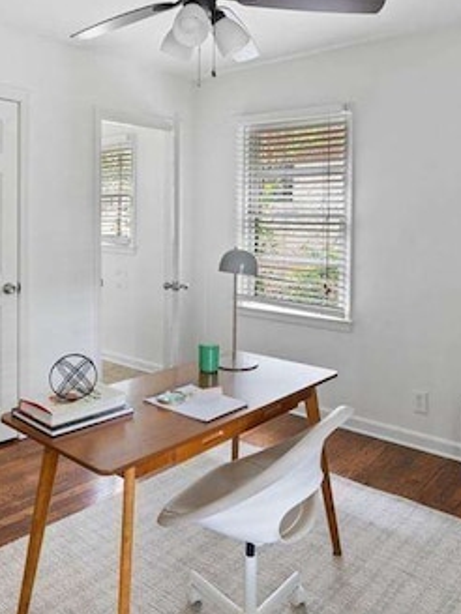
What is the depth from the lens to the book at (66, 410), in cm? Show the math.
Edges: (22, 412), (127, 395)
True span parallel to the image plane ~ 33.8 cm
Span in the image = sqrt((127 - 22)**2 + (412 - 395)**2) = 106 px
Focal length ~ 570 px
Depth = focal length * true span / span in the image = 570 * 33.8 / 106 = 181.8 cm
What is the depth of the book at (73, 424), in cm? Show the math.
Edges: (11, 415), (133, 411)
True span parallel to the image plane ~ 38.4 cm
Span in the image = sqrt((133 - 11)**2 + (415 - 411)**2) = 122 px
Depth = focal length * true span / span in the image = 570 * 38.4 / 122 = 179.4 cm
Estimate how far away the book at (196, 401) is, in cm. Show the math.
Edges: (146, 398), (245, 408)
True span parallel to the image plane ~ 34.8 cm
Span in the image = sqrt((245 - 146)**2 + (408 - 398)**2) = 100 px
Depth = focal length * true span / span in the image = 570 * 34.8 / 100 = 198.4 cm
